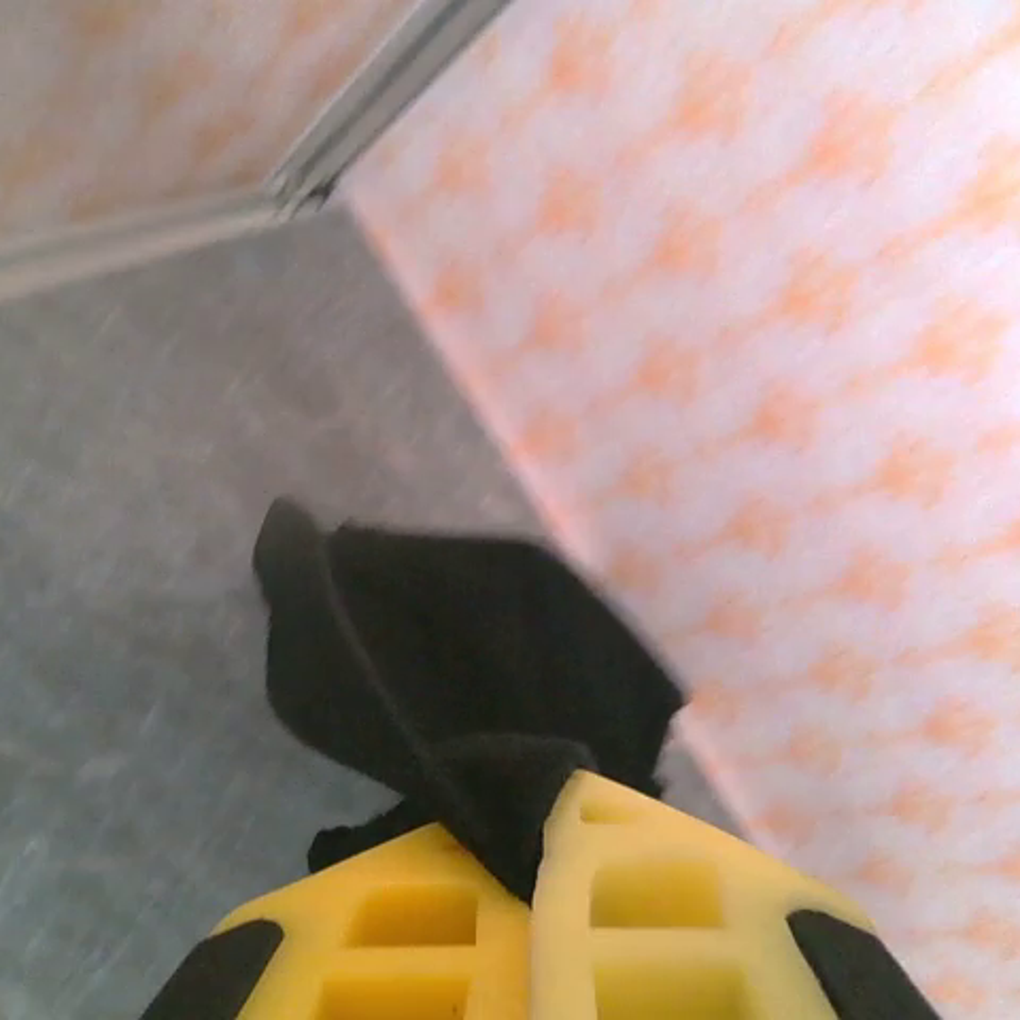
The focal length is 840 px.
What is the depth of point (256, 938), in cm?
6.3
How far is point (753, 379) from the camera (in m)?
0.60
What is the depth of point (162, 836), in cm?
43.0
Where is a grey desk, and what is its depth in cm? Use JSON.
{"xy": [49, 532], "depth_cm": 43.8}
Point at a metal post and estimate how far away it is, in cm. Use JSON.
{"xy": [379, 96], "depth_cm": 61.6}
